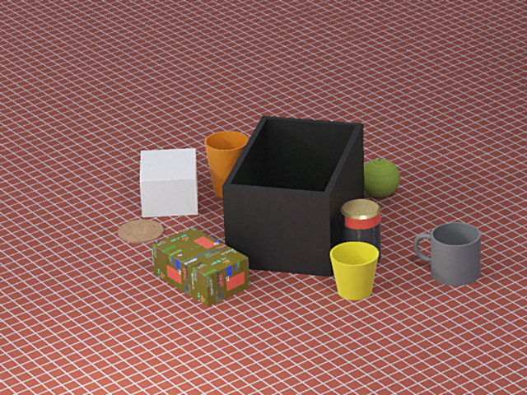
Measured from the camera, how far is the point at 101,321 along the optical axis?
150.72 inches

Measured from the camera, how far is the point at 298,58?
480.6 cm

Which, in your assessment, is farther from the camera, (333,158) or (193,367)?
(333,158)

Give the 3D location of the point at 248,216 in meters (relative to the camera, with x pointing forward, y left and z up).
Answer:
(3.920, 0.028, -0.034)

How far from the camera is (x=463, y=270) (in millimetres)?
3878

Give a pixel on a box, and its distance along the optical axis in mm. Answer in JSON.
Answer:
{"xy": [169, 183], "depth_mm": 4134}

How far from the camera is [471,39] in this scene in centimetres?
486.4

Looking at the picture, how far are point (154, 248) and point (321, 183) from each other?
41.8 centimetres

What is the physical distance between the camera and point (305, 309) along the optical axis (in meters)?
3.840

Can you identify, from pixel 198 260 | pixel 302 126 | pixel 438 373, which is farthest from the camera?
pixel 302 126

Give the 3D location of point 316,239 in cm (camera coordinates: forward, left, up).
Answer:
(390.7, -9.7, -7.6)

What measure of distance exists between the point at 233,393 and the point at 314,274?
41.4cm

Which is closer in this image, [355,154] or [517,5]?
[355,154]

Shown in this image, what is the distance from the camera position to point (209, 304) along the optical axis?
12.661ft

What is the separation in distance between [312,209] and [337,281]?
139mm

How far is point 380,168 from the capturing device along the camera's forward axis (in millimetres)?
4167

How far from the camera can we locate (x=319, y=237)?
3.904 metres

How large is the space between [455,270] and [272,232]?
34.1 centimetres
